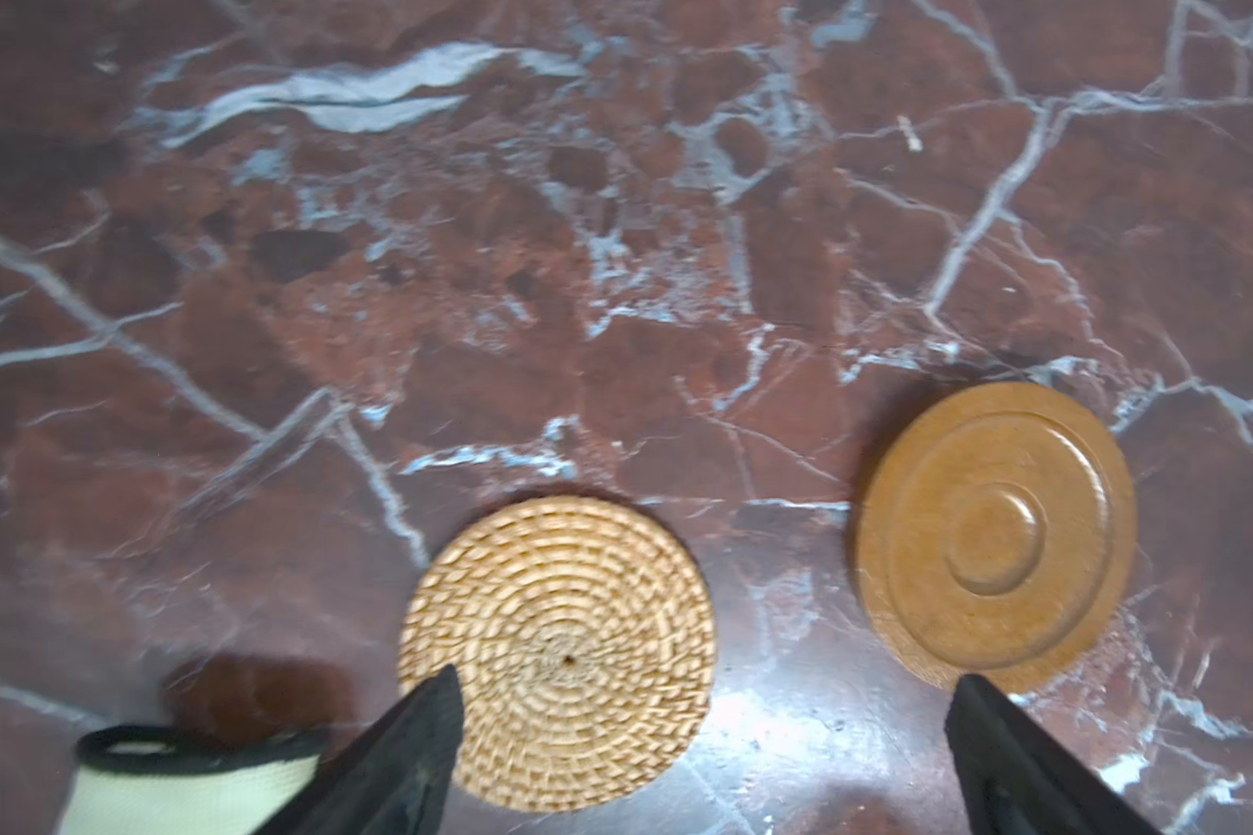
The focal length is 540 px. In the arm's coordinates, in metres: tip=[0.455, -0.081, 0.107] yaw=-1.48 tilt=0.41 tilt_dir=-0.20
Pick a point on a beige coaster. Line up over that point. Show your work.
Beige coaster: pixel (559, 603)
Going straight down, the gripper lands at: (664, 537)
Gap right in the image ≈ -0.036 m
Gap up in the image ≈ -0.020 m
Image right, in the arm's axes = (cos(yaw), sin(yaw)) = (cos(-1.48), sin(-1.48)) = (0.091, -0.996)
Image up, in the arm's axes = (-sin(yaw), cos(yaw)) = (0.996, 0.091)
Move = gap right × image right + gap up × image up = -0.036 × (0.091, -0.996) + (-0.020) × (0.996, 0.091) = (-0.023, 0.034) m
Target = tip + move = (0.455, -0.081) + (-0.023, 0.034) = (0.432, -0.047) m
Length of the move = √((-0.023)² + 0.034²) = 0.041 m
Lined up to begin with (within 0.02 m)? 0.041 ≥ 0.02, so no
